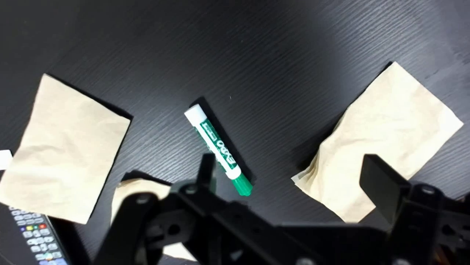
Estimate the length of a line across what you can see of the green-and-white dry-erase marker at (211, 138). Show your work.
Actual size ~ 12.1 cm
Edges: (190, 107), (249, 194)
Apparent size = sqrt((249 - 190)**2 + (194 - 107)**2) = 105 px
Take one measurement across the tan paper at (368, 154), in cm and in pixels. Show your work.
Actual size ~ 16.3 cm
Edges: (322, 203), (429, 91)
Apparent size = sqrt((429 - 322)**2 + (203 - 91)**2) = 155 px
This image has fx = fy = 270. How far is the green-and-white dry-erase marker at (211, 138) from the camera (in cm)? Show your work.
Distance from the camera = focal length * actual size / apparent size = 270 * 12.1 / 105 = 31.1 cm
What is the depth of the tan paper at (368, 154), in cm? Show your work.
Distance from the camera = focal length * actual size / apparent size = 270 * 16.3 / 155 = 28.4 cm
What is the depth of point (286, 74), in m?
0.28
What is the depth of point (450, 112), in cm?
27.8
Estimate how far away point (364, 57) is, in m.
0.27
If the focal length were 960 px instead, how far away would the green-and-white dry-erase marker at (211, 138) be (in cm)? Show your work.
Distance from the camera = focal length * actual size / apparent size = 960 * 12.1 / 105 = 110.6 cm
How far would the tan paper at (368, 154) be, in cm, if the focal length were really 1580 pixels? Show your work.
Distance from the camera = focal length * actual size / apparent size = 1580 * 16.3 / 155 = 166.2 cm
